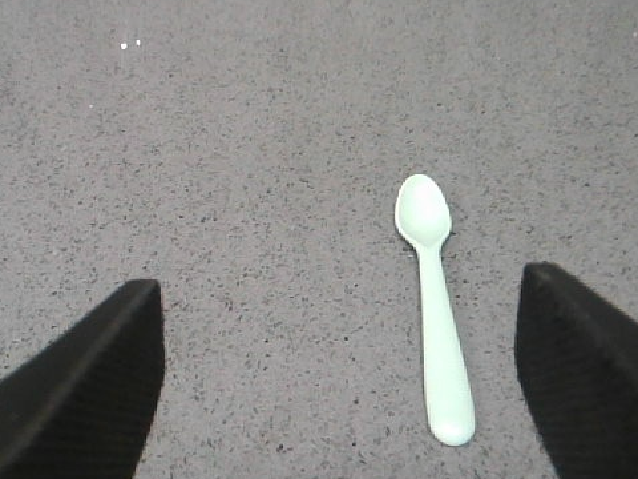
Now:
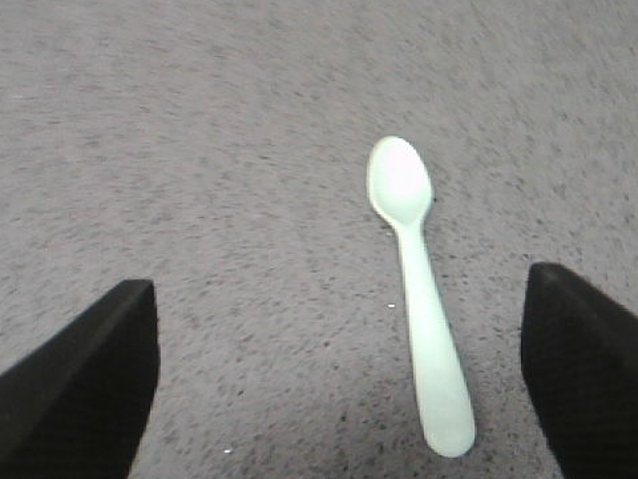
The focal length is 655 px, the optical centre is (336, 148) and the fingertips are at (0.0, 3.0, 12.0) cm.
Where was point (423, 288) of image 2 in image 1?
[437, 300]
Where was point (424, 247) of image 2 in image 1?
[441, 268]
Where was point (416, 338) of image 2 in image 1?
[428, 343]
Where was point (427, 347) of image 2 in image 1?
[436, 351]
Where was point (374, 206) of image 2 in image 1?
[399, 230]
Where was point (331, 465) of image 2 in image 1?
[341, 439]
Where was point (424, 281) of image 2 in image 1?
[439, 295]
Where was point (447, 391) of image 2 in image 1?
[452, 389]
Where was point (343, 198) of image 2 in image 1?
[371, 222]
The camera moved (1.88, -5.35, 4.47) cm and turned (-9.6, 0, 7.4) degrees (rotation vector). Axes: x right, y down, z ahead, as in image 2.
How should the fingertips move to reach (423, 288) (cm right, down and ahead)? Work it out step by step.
Match in image 1: (437, 300)
Lens distortion: small
Without the rotation = (437, 300) rotated by (9.6, 0, -7.4) degrees = (446, 174)
Disparity in y = 174 - 288 = -114 px
Pixels from centre = 174 - 148 = 26 px
Depth = (focal length * move down - pixels from centre * move ahead) / disparity = (655 * (-5.35) - 26 * 4.47) / (-114) = (-3504.25 - 116.22) / (-114) = -3620.47 / (-114) = 31.8 cm
Right of the camera = (x - centre x) * depth / focal length = (423 - 336) * 31.8 / 655 = 4.2 cm
Down from the camera = (y - centre y) * depth / focal length = (288 - 148) * 31.8 / 655 = 6.8 cm
Offset = (right, down, depth) - fingertips = (4.2, 6.8, 31.8) - (0.0, 3.0, 12.0) = (4.2, 3.8, 19.8) cm
Between the fingers? no
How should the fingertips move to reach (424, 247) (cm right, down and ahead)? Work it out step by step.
Match in image 1: (441, 268)
Lens distortion: small
Without the rotation = (441, 268) rotated by (9.6, 0, -7.4) degrees = (447, 143)
Disparity in y = 143 - 247 = -104 px
Pixels from centre = 143 - 148 = -5 px
Depth = (focal length * move down - pixels from centre * move ahead) / disparity = (655 * (-5.35) - (-5) * 4.47) / (-104) = (-3504.25 - (-22.35)) / (-104) = -3481.9 / (-104) = 33.5 cm
Right of the camera = (x - centre x) * depth / focal length = (424 - 336) * 33.5 / 655 = 4.5 cm
Down from the camera = (y - centre y) * depth / focal length = (247 - 148) * 33.5 / 655 = 5.1 cm
Offset = (right, down, depth) - fingertips = (4.5, 5.1, 33.5) - (0.0, 3.0, 12.0) = (4.5, 2.1, 21.5) cm
Between the fingers? no
